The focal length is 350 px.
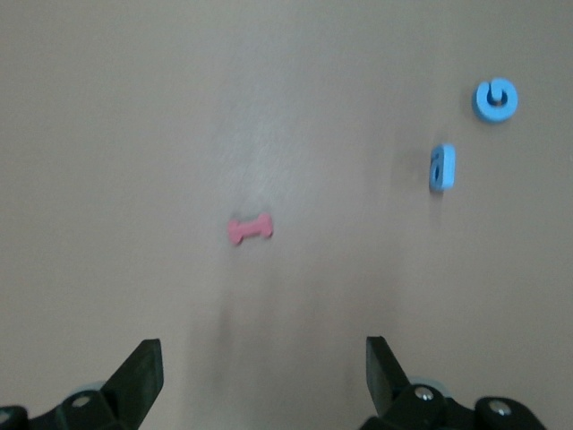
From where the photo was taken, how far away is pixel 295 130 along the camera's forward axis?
26.5cm

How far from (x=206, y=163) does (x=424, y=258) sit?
181 mm

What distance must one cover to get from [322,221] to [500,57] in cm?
19.1

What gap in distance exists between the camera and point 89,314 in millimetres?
258

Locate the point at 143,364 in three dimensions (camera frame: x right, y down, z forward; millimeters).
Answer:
(-54, 55, 129)

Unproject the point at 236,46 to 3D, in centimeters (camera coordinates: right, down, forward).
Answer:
(-4.0, -13.2, 26.7)

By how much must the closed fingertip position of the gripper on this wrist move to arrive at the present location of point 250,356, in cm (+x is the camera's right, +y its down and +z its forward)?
(-1.8, 4.5, 9.4)

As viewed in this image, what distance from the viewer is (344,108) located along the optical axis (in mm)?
266

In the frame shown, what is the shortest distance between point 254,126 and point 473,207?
0.18m

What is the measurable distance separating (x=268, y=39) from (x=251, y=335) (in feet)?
0.74

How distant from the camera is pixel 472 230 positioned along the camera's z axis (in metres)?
0.26

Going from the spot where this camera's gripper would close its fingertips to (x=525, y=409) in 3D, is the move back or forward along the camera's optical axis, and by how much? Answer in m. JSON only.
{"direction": "back", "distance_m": 0.068}

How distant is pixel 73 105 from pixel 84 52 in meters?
0.04

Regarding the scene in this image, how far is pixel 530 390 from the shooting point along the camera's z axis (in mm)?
259

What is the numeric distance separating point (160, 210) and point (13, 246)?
0.376ft

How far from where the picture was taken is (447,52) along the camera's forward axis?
10.59 inches

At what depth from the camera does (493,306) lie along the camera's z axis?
0.857ft

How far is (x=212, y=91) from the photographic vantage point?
26.6cm

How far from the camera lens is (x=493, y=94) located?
261 millimetres

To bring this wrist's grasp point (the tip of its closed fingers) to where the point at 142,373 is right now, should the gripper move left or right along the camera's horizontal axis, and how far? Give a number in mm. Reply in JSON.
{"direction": "left", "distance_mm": 43}

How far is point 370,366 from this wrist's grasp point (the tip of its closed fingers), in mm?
50

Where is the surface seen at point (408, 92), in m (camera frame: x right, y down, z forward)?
(0.093, -0.096, 0.267)
